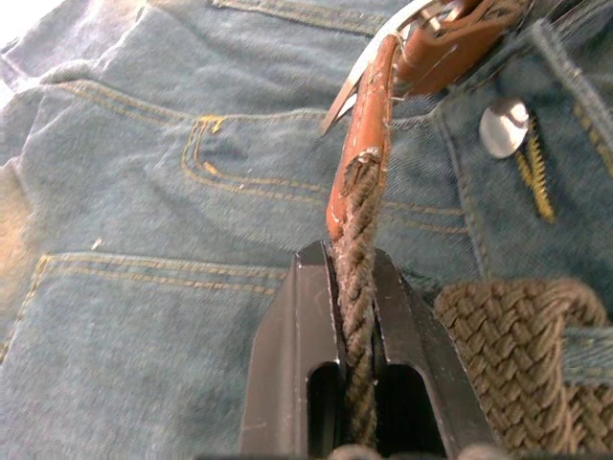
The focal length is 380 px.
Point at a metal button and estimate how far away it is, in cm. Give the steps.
Pixel: (503, 126)
Endpoints: (479, 128), (528, 128)
Apparent size = 528 - 479 = 49 px
Real size ≈ 1.4 cm
Depth = focal length * real size / apparent size = 380 * 1.4 / 49 = 10.9 cm
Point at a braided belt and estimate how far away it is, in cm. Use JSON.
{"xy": [356, 220], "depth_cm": 6.8}
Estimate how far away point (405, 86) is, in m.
0.122
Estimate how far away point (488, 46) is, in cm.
11.2
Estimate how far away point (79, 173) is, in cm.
19.9
